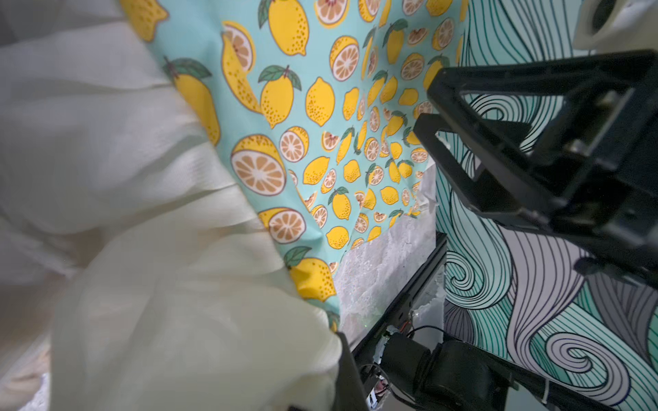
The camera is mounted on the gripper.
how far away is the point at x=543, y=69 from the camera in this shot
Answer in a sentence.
Relative to the camera, the point at x=543, y=69 sits at a depth of 11.0cm.
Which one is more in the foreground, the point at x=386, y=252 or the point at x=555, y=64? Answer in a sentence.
The point at x=386, y=252 and the point at x=555, y=64 differ in depth, and the closer of them is the point at x=555, y=64.
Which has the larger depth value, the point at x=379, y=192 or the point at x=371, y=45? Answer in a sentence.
Seen from the camera, of the point at x=379, y=192 and the point at x=371, y=45 the further one is the point at x=379, y=192.
